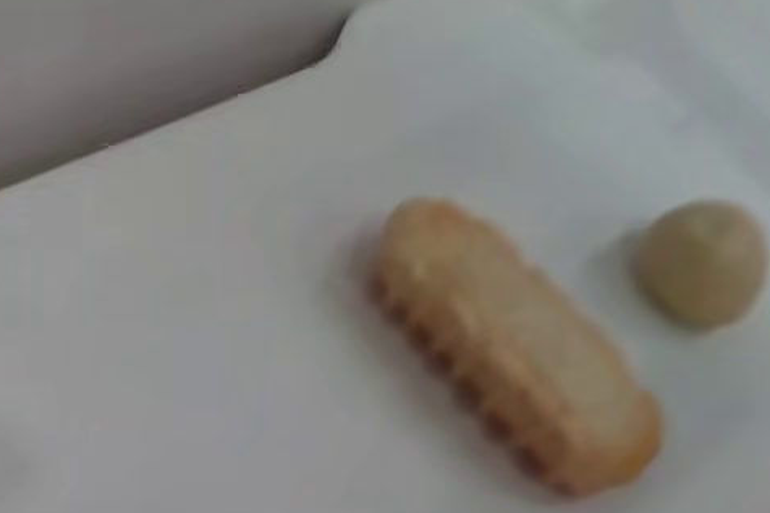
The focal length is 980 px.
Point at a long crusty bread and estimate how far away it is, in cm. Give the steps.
Location: (554, 387)
Endpoints: (390, 215), (636, 474)
Size in pixels = sqrt((636 - 390)**2 + (474 - 215)**2) = 357 px
Physical size ~ 14.4 cm
Depth = focal length * physical size / size in pixels = 980 * 14.4 / 357 = 39.5 cm
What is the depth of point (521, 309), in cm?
40.1
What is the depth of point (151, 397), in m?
0.38
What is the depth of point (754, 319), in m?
0.48
